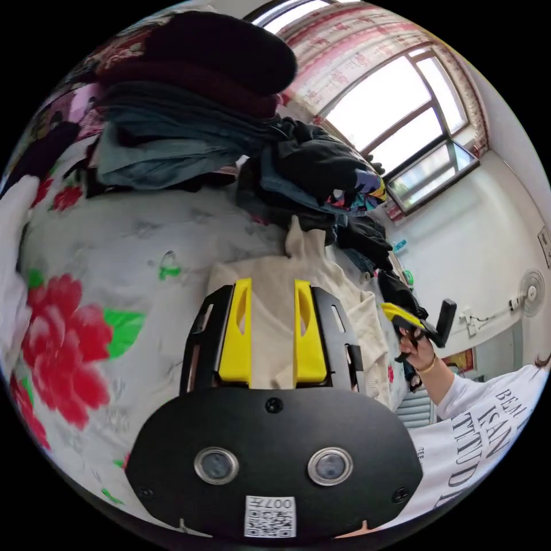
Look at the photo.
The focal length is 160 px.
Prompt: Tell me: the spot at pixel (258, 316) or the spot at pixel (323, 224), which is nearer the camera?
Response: The spot at pixel (258, 316)

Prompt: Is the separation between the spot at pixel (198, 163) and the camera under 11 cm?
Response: No

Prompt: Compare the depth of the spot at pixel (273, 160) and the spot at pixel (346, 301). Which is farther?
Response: The spot at pixel (346, 301)

